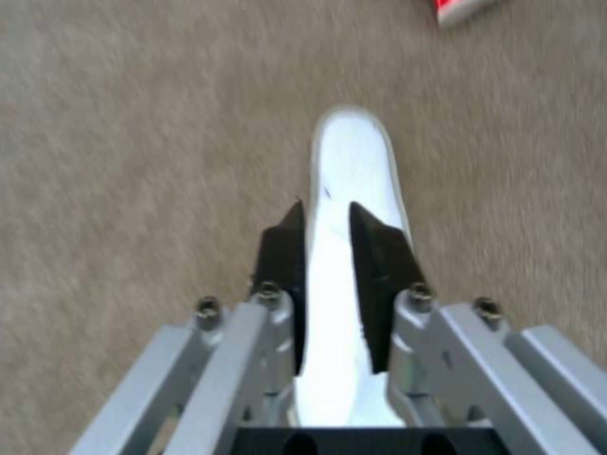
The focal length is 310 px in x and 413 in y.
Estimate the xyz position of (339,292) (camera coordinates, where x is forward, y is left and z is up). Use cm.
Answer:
(23.9, -2.7, -3.9)

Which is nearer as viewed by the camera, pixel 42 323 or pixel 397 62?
pixel 42 323

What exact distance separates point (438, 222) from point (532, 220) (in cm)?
8.8

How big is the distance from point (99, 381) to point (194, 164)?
0.17 metres

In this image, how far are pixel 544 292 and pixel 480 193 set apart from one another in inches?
3.32

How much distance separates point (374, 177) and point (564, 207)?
181 mm

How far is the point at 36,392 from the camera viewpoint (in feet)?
0.83

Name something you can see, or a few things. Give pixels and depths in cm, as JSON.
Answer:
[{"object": "slipper", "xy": [351, 165], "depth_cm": 30.1}]

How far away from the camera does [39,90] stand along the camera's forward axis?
0.39m

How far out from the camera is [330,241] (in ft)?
0.89

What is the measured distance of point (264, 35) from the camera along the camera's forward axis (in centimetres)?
40.0

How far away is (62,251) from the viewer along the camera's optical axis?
300 mm

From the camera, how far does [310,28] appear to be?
1.310ft

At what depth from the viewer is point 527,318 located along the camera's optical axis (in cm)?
25.2

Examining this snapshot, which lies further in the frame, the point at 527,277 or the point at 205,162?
the point at 205,162

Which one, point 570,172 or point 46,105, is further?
point 46,105

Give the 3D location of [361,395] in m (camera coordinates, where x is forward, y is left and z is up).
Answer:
(0.213, -0.041, -0.090)

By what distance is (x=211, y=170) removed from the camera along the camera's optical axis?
32.5cm
